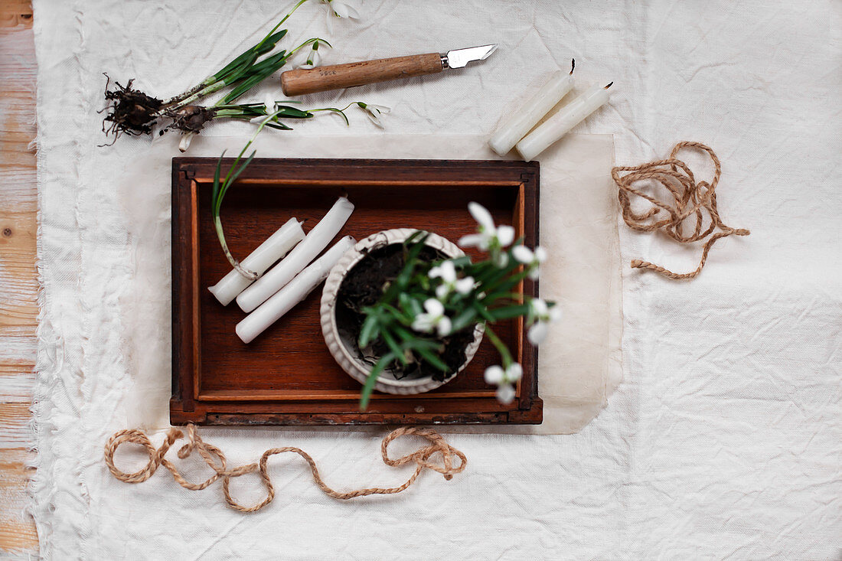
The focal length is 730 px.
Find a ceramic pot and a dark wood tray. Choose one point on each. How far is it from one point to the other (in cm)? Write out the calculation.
Ceramic pot: at (347, 340), depth: about 57.2 cm
Dark wood tray: at (296, 337), depth: about 62.6 cm
Gap in the image plane: about 5.0 cm
Depth gap = 62.6 - 57.2 = 5.4 cm
Distance = sqrt(gap in the image plane^2 + depth gap^2) = sqrt(5.0^2 + 5.4^2) = 7.4 cm
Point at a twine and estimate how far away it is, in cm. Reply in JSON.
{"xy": [262, 469], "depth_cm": 63.2}
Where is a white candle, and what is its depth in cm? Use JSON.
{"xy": [292, 292], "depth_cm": 60.8}
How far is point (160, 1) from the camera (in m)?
0.636
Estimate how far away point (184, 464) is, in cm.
64.3
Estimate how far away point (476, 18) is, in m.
0.647
